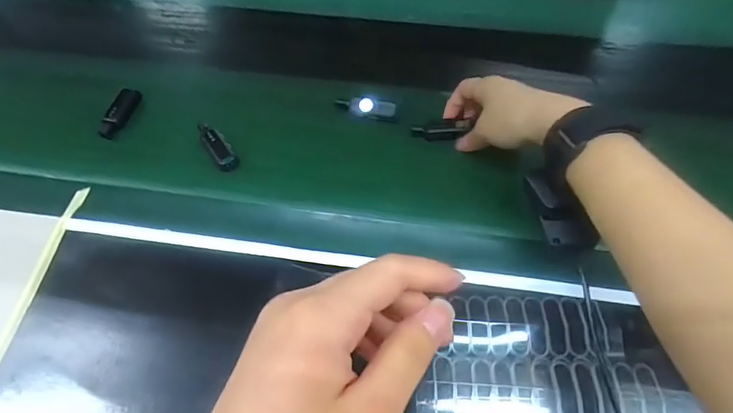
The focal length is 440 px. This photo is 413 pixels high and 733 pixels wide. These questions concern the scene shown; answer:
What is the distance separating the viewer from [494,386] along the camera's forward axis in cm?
28.7

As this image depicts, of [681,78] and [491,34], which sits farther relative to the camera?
[681,78]

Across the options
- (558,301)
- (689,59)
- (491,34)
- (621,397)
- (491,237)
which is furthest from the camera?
(689,59)

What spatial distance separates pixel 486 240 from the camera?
0.340 meters

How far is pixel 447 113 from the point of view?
0.400 metres

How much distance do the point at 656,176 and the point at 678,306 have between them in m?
0.073

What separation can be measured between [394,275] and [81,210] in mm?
324

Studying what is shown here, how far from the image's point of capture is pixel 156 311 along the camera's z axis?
0.323 meters

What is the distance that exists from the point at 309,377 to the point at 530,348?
21.8 cm

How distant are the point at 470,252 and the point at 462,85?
0.151 meters

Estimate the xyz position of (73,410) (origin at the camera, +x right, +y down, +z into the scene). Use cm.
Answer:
(-19.4, 13.5, 28.5)

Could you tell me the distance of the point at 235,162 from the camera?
0.383m

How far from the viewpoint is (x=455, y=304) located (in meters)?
0.310

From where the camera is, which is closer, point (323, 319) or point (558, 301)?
point (323, 319)

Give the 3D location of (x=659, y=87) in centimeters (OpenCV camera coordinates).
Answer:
(77.3, -31.3, 116.3)

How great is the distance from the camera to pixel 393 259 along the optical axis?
0.162 m

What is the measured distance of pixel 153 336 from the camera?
31.6cm

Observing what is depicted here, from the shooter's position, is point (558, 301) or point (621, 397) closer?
point (621, 397)

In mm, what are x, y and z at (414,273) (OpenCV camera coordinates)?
(18, 26, 167)

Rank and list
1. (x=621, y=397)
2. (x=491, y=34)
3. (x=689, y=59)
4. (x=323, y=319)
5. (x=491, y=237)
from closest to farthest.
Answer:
(x=323, y=319) → (x=621, y=397) → (x=491, y=237) → (x=491, y=34) → (x=689, y=59)

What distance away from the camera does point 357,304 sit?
14.6 centimetres

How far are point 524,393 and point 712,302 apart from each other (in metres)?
0.131

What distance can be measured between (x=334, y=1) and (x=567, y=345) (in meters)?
0.573
